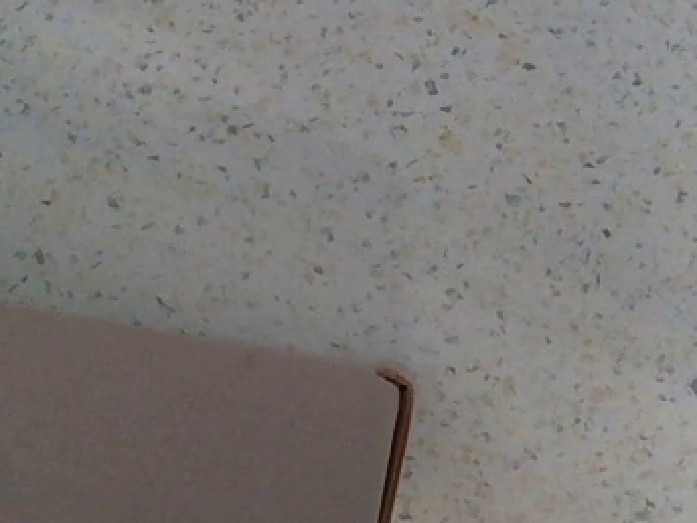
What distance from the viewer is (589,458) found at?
208mm

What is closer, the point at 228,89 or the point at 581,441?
the point at 581,441

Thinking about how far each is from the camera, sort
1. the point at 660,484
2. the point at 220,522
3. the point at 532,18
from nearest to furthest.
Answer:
the point at 220,522 < the point at 660,484 < the point at 532,18

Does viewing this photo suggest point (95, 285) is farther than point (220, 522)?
Yes

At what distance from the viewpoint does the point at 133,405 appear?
4.19 inches

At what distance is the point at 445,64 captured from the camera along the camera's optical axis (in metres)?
0.230

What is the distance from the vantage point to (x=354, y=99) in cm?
22.9

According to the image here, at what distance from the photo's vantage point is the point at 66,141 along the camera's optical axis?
23.3 centimetres

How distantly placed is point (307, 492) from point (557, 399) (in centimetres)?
13.1

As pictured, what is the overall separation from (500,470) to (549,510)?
1.7cm

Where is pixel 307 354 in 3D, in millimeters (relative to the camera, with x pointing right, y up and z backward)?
(-12, -26, -218)

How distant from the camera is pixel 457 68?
0.229 meters

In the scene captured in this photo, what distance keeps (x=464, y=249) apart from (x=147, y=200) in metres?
0.093

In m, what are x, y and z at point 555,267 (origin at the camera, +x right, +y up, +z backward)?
(0.058, -0.002, -0.218)

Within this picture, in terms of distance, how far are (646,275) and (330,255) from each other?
8.9 cm

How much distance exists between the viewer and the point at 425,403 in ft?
0.699

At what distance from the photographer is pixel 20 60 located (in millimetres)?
238
